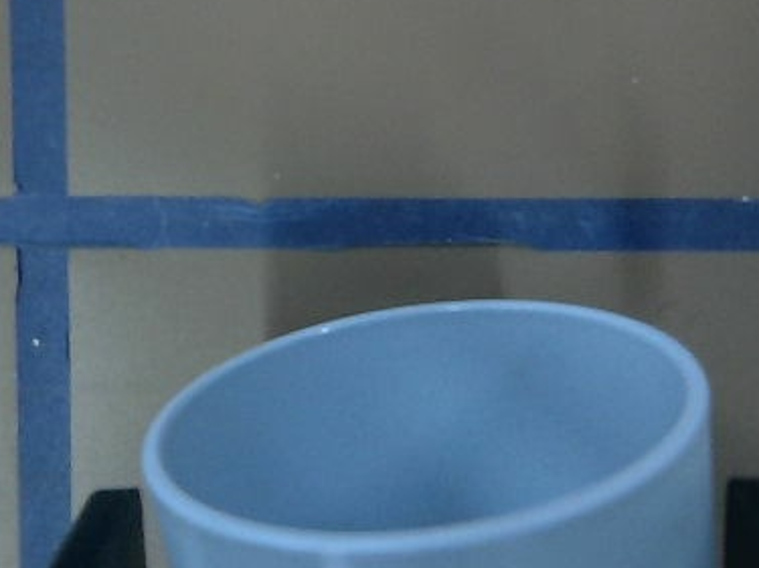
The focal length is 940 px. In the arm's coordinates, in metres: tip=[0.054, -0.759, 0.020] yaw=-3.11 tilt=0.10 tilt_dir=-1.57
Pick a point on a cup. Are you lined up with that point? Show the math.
Cup: at (430, 476)
Going straight down, the gripper lands at: (428, 504)
Error right in the picture: about 0.001 m
Error up in the picture: about 0.002 m
Picture right, in the arm's axes = (cos(yaw), sin(yaw)) = (cos(-3.11), sin(-3.11)) = (-1.000, -0.032)
Picture up, in the arm's axes = (-sin(yaw), cos(yaw)) = (0.032, -1.000)
Move = error right * picture right + error up * picture up = 0.001 * (-1.000, -0.032) + 0.002 * (0.032, -1.000) = (-0.001, -0.002) m
Target = tip + move = (0.054, -0.759) + (-0.001, -0.002) = (0.053, -0.761) m
Distance to move = sqrt((-0.001)^2 + (-0.002)^2) = 0.002 m
Lined up (within 0.02 m)? 0.002 < 0.02, so yes
